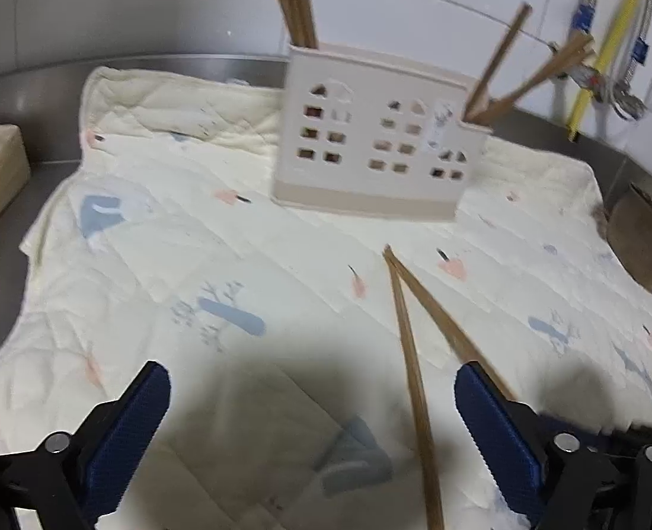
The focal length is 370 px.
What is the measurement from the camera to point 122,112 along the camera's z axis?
31.2cm

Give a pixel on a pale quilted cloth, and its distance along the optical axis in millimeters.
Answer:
(191, 248), 261 millimeters

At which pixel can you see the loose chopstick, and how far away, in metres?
(416, 402), 0.201 metres

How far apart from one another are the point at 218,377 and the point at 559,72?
1.128 ft

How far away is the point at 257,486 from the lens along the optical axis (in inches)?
5.84

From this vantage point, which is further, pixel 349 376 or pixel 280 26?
pixel 280 26

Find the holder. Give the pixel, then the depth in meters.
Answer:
(381, 147), 0.297 meters

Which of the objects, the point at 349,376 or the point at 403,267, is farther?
the point at 403,267

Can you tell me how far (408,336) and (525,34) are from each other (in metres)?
0.433

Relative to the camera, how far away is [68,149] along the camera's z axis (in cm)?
33.6

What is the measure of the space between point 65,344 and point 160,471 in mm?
97

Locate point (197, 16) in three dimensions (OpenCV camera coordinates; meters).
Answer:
(-0.133, -0.263, 0.303)

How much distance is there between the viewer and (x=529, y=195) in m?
0.459

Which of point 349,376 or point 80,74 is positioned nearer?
point 349,376

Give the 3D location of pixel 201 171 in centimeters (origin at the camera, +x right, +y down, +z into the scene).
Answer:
(-12.2, -9.2, 33.6)

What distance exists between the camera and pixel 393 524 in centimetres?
14.3

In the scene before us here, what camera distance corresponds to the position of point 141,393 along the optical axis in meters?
0.088

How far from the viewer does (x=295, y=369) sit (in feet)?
0.673

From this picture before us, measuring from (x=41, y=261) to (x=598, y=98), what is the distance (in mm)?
741

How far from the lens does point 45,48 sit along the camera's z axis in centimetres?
27.0
